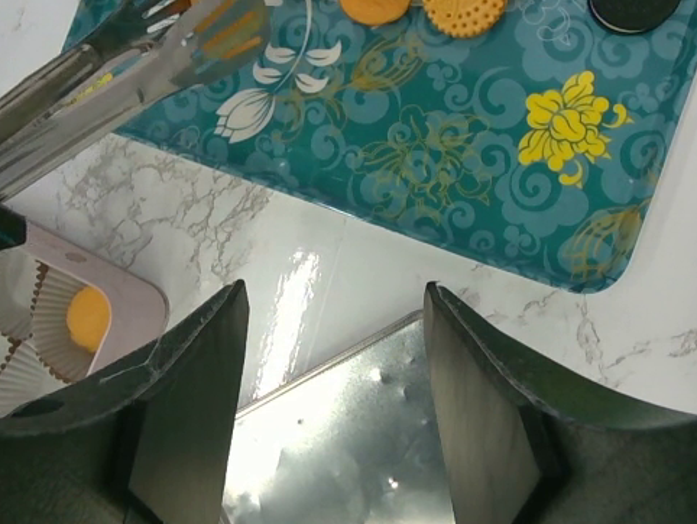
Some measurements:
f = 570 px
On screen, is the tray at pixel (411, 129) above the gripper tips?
Yes.
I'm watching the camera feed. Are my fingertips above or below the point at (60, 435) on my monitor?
The fingertips appear above the point at (60, 435) in the photo.
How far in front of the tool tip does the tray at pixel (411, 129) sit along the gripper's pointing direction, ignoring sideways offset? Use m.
About 0.176 metres along the axis.
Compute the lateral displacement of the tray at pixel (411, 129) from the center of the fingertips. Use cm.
About 4.5 centimetres to the right.
